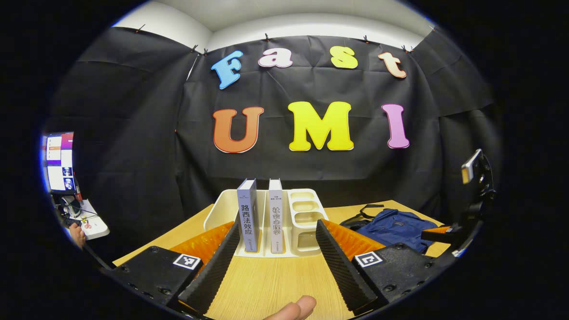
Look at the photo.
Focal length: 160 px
Q: Range to the cream bookshelf at x=306, y=214?
a) 41 cm
b) 20 cm
A: a)
Q: Which one's nearer, the grey-spined book at x=247, y=214 or the surface at x=162, y=157?
a) the grey-spined book at x=247, y=214
b) the surface at x=162, y=157
A: a)
Q: I'd like the distance from the camera to the white-spined book at x=276, y=215.
a) 9 cm
b) 4 cm
c) 18 cm
d) 36 cm
A: d)
Q: What's the distance to the surface at x=341, y=172 from the camera position?
a) 36 cm
b) 324 cm
c) 156 cm
d) 75 cm
A: d)
Q: For the surface at x=388, y=243 and the surface at x=178, y=221, whose distance to the camera is larger?
a) the surface at x=178, y=221
b) the surface at x=388, y=243
A: a)
Q: What's the distance to the surface at x=265, y=86 from the camera position?
a) 136 cm
b) 232 cm
c) 80 cm
d) 47 cm
A: c)
Q: Less than 60 cm between the lens and the surface at x=244, y=249?
a) No
b) Yes
A: b)
